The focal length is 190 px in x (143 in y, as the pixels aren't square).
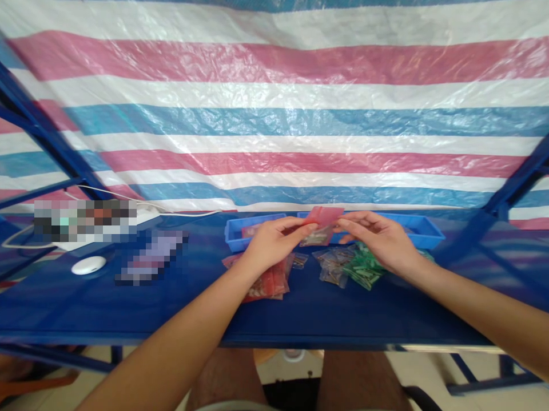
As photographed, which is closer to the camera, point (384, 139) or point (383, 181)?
point (384, 139)

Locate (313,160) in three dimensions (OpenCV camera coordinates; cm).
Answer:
(10.8, -16.4, 51.4)

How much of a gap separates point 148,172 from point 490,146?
907 mm

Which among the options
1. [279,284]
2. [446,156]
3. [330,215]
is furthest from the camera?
[446,156]

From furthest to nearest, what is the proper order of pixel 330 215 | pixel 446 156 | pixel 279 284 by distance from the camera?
1. pixel 446 156
2. pixel 330 215
3. pixel 279 284

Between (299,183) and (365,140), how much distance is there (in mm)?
230

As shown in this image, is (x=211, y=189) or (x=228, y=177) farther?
(x=211, y=189)

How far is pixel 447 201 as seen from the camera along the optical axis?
0.55m

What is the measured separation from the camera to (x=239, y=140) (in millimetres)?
486

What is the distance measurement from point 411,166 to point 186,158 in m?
0.61

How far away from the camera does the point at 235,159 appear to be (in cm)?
51.7

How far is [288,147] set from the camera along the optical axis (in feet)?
1.61

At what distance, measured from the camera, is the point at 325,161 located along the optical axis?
512 mm

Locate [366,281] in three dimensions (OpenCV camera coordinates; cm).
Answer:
(15.9, 17.5, 31.3)

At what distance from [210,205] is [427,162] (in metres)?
0.67

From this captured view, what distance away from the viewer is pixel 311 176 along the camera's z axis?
548 mm

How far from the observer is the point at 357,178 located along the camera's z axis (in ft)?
1.79

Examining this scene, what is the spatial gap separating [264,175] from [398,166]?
1.269 feet

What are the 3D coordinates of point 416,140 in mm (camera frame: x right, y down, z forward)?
(361, -221, 462)

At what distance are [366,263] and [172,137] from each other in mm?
551

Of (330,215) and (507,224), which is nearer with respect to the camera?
(330,215)

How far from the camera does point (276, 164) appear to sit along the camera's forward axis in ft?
1.71

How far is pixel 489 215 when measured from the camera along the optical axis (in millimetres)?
511
